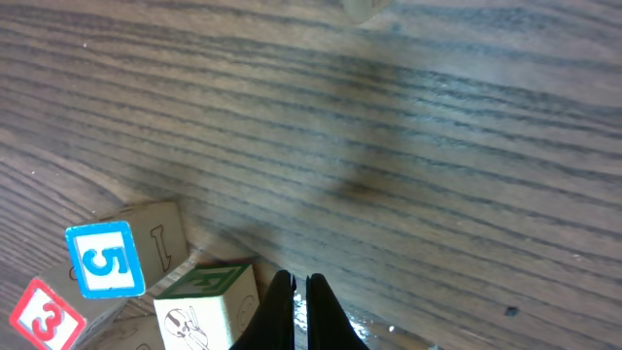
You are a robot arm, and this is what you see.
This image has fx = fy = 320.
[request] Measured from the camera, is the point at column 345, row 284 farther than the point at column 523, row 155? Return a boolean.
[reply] True
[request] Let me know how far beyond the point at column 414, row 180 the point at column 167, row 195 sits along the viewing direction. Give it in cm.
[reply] Around 2.2 centimeters.
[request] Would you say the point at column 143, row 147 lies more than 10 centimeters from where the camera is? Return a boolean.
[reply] True
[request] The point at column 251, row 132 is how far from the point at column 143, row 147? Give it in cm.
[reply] Around 5.3 centimeters.
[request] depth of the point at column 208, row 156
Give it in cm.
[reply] Around 13.8 centimeters.
